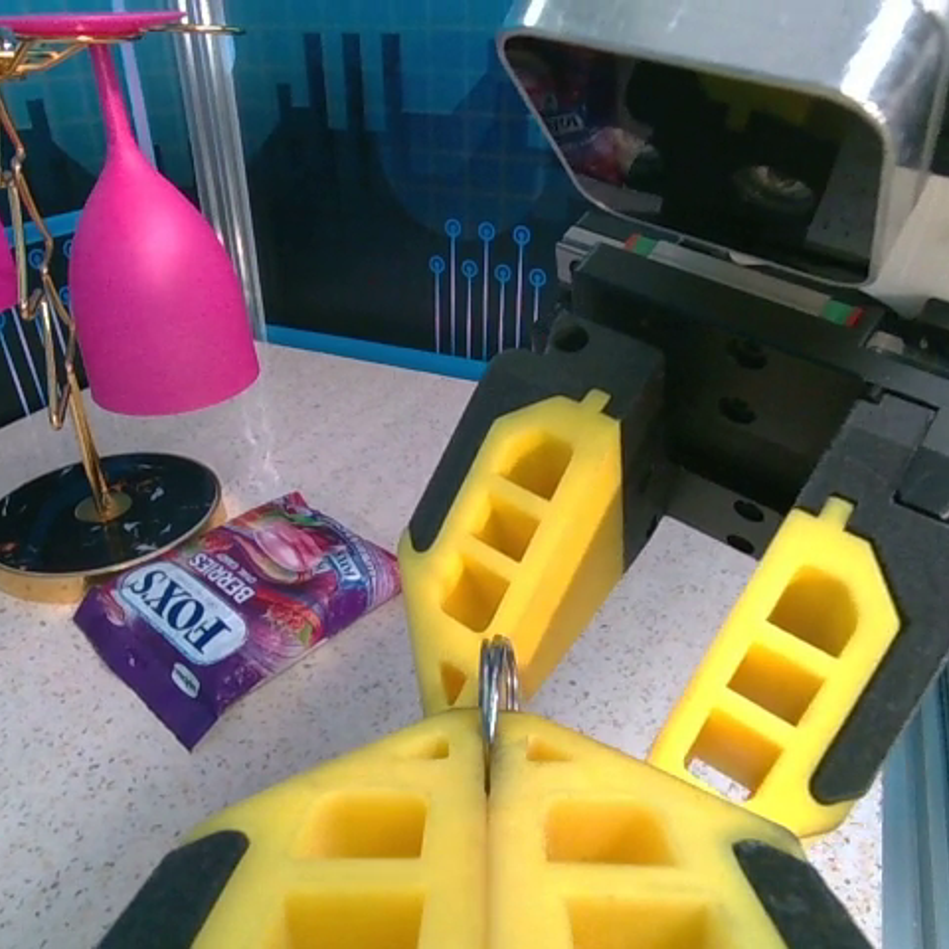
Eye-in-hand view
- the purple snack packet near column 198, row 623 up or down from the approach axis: down
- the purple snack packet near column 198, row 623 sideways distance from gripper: 155 millimeters left
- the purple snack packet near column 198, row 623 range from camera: 409 millimeters
